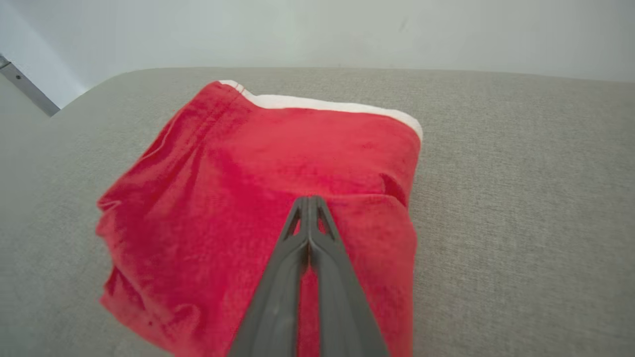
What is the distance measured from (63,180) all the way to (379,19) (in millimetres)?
491

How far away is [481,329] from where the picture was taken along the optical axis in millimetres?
117

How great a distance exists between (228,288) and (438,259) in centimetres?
11.9

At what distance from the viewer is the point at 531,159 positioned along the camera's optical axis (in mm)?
168

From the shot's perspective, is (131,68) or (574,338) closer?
(574,338)

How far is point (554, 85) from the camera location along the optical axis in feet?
0.74

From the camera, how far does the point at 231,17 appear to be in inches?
18.44

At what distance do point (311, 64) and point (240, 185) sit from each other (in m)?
0.42

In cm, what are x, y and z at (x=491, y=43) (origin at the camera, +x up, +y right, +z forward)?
(23.9, 26.9, 36.5)

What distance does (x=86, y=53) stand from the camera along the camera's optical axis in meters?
0.68

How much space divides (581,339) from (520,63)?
43.3 centimetres

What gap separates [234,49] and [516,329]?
0.63 m

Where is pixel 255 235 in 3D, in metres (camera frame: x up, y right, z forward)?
(-0.023, -0.037, 0.143)

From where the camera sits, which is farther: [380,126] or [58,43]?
[58,43]

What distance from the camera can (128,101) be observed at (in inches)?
13.75

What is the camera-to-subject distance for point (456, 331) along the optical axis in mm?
119

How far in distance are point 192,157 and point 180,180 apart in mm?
21

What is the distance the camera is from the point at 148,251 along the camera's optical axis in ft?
0.48

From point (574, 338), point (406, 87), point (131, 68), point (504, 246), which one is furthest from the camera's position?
point (131, 68)

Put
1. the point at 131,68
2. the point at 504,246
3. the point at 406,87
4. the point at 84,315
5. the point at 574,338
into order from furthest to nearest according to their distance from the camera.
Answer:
the point at 131,68
the point at 406,87
the point at 84,315
the point at 504,246
the point at 574,338

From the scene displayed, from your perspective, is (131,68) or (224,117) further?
(131,68)

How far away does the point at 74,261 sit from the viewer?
0.19 meters

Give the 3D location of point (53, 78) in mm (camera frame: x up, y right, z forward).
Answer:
(434, -963, 826)
